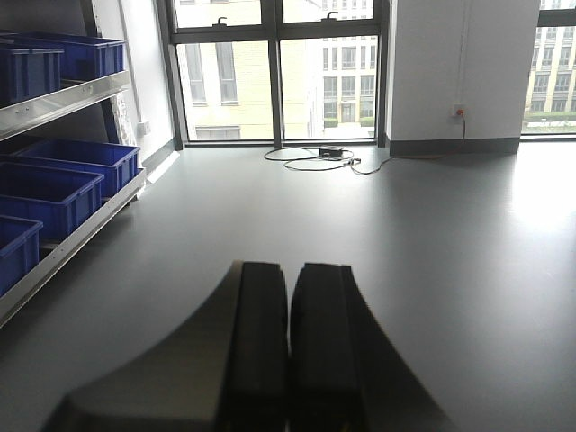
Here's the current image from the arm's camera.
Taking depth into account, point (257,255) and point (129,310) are 0.60 m apart.
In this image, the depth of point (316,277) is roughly 0.11 m.
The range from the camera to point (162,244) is 2.16 m.
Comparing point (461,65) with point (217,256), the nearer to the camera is point (217,256).
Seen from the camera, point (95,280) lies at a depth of 1.88 m.
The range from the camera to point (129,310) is 1.66 m.
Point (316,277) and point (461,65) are 3.25 m apart.
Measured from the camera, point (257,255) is 2.01 m away.
